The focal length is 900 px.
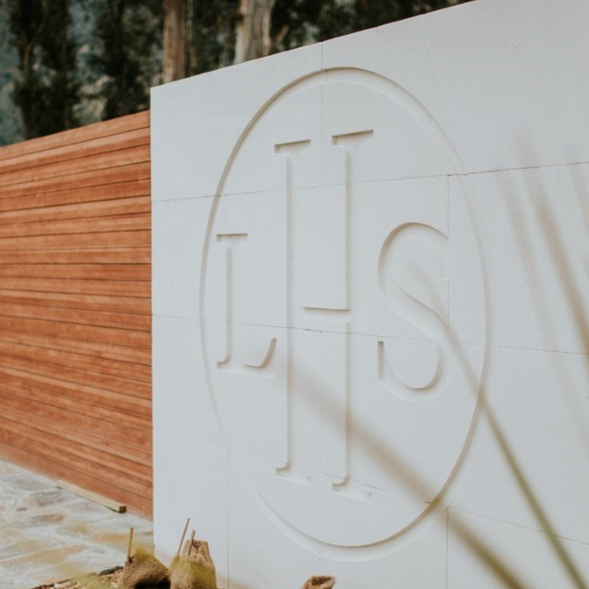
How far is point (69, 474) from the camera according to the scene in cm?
624

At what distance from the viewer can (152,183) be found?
463 cm

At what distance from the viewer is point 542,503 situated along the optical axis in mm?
2770

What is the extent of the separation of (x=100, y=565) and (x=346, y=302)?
6.99ft

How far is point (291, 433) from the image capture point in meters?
3.75

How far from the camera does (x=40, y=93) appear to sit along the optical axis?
24587mm

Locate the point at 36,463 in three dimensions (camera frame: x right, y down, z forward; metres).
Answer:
(-1.92, 1.26, 6.66)

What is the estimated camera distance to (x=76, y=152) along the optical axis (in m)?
5.97

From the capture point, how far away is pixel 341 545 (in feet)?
11.5

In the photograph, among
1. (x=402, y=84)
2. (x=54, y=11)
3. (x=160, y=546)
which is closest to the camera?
(x=402, y=84)

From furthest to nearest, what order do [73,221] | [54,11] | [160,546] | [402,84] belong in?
[54,11], [73,221], [160,546], [402,84]

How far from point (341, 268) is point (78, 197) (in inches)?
120

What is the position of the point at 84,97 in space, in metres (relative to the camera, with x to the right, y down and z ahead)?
(-6.44, -6.02, 27.60)

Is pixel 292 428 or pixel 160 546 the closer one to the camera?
pixel 292 428

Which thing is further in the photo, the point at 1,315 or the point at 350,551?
the point at 1,315

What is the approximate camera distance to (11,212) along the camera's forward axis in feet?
22.6

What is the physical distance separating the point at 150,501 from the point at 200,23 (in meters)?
22.6

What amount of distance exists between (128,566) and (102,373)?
76.6 inches

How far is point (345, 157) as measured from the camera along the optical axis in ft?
11.3

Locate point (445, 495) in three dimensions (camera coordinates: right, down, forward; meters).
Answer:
(0.52, 0.69, 3.07)

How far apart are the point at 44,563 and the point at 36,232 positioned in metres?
2.73

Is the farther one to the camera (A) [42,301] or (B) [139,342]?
(A) [42,301]

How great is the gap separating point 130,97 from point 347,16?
697cm
